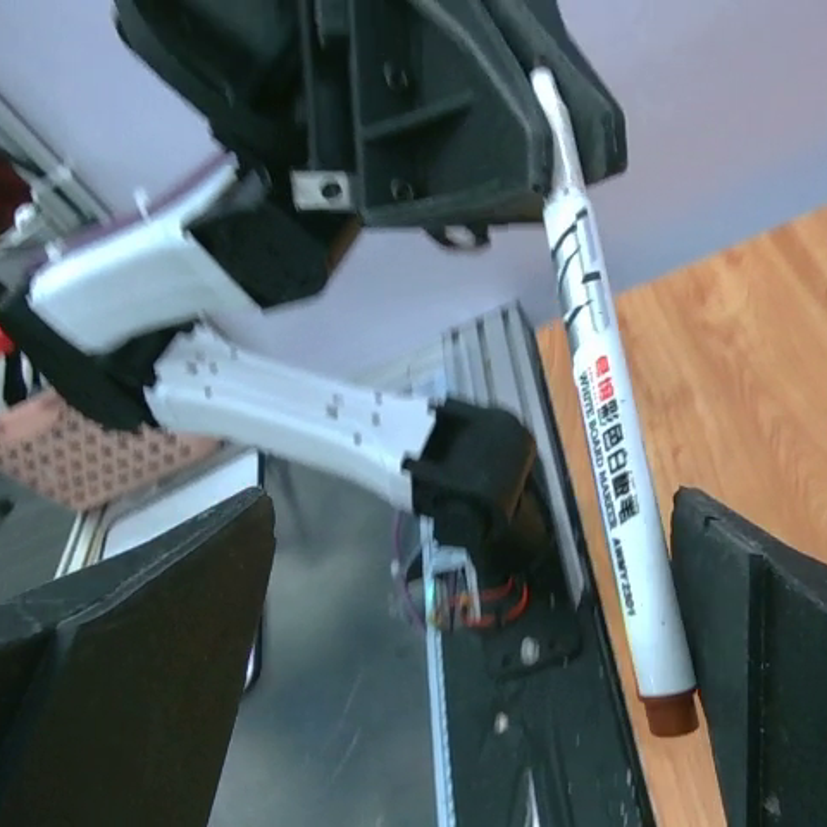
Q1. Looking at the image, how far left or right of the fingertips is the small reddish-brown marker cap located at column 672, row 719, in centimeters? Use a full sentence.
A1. The off-center distance of the small reddish-brown marker cap located at column 672, row 719 from the gripper centerline is 3.5 centimeters to the right.

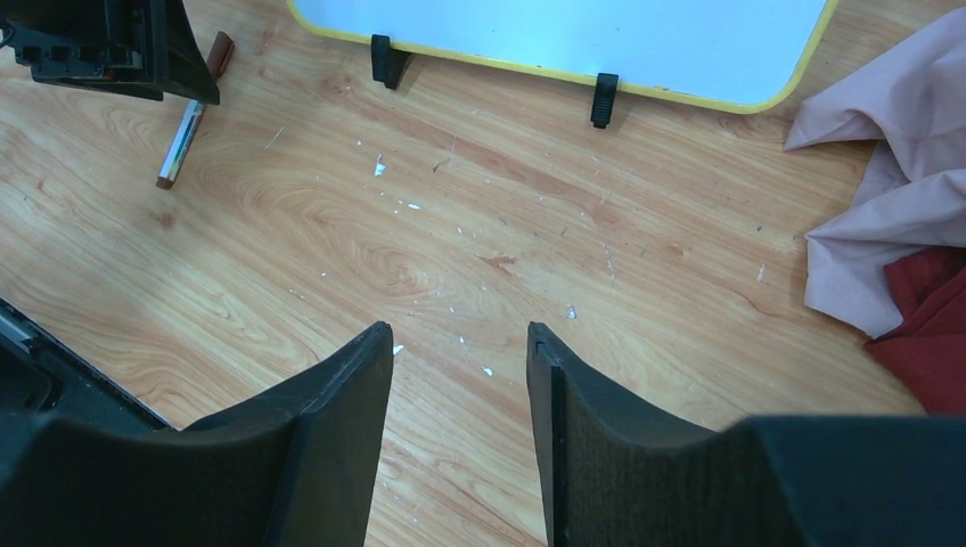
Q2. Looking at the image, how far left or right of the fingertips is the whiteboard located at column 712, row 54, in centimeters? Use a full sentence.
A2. The off-center distance of the whiteboard located at column 712, row 54 from the gripper centerline is 14.3 centimeters to the right.

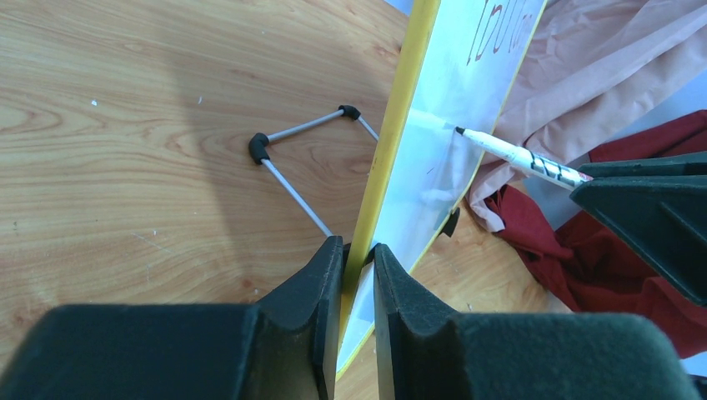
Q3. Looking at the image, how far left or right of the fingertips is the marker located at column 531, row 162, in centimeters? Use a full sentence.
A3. The off-center distance of the marker located at column 531, row 162 from the gripper centerline is 8.8 centimeters to the right.

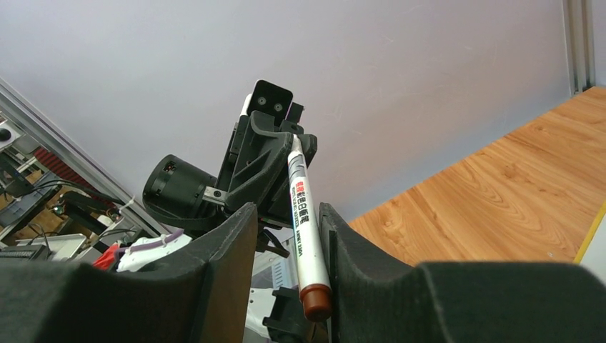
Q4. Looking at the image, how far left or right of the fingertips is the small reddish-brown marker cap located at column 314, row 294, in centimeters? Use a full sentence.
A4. The off-center distance of the small reddish-brown marker cap located at column 314, row 294 from the gripper centerline is 1.1 centimeters to the right.

